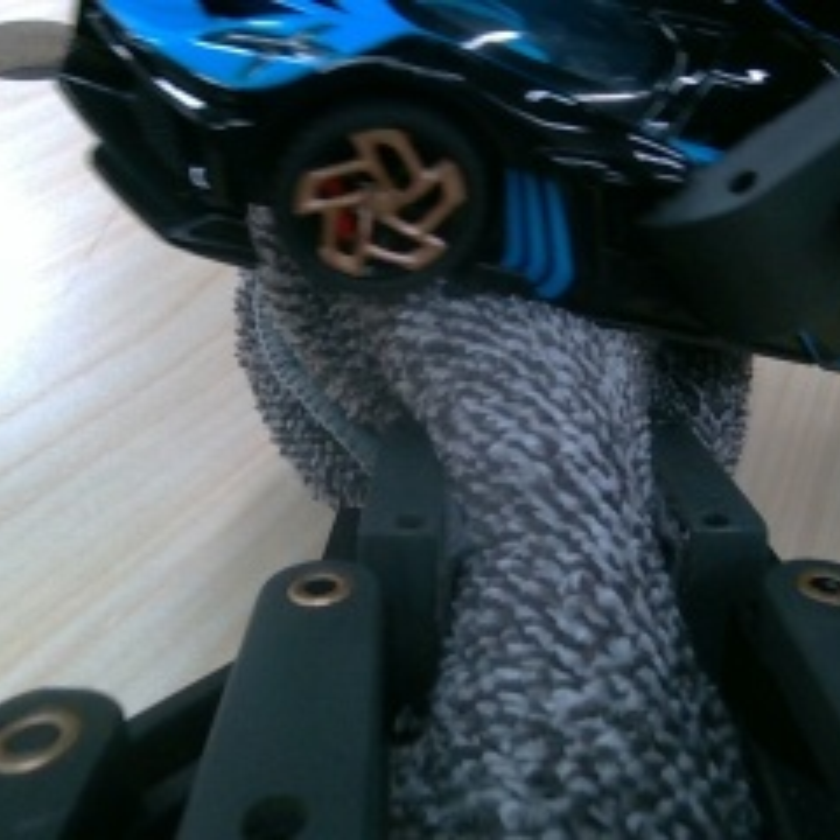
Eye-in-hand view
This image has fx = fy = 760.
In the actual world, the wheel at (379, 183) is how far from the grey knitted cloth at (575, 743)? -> I'd say 2.2 inches.
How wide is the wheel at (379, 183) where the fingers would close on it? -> Roughly 0.9 inches.
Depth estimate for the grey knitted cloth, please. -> 2.1 inches or so.
